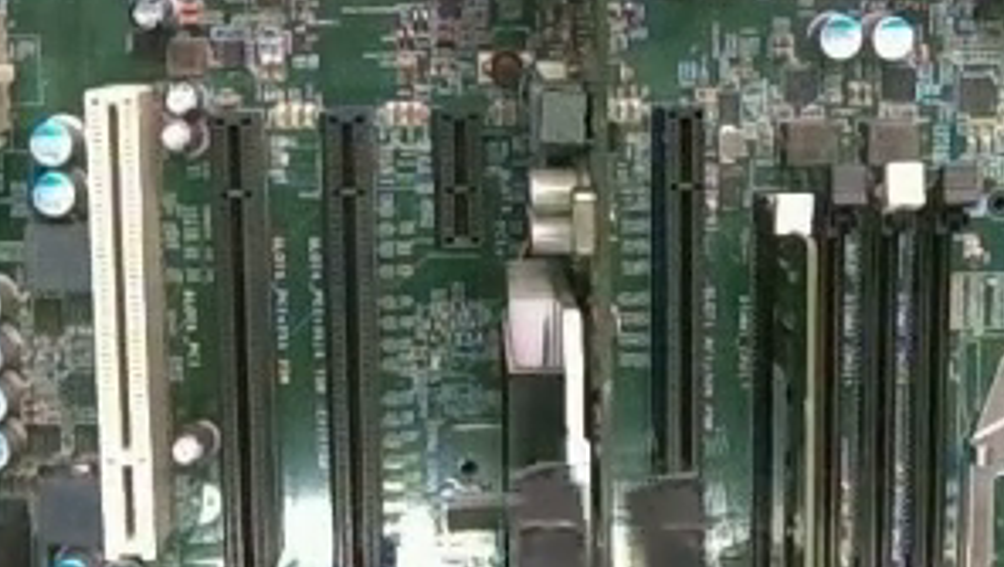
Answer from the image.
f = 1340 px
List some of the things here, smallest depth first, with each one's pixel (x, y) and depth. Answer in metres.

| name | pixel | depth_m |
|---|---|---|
| white PCI slot | [123, 137] | 0.236 |
| cylindrical capacitor | [55, 140] | 0.242 |
| cylindrical capacitor | [52, 195] | 0.242 |
| cylindrical capacitor | [836, 35] | 0.244 |
| black expansion slot | [676, 137] | 0.245 |

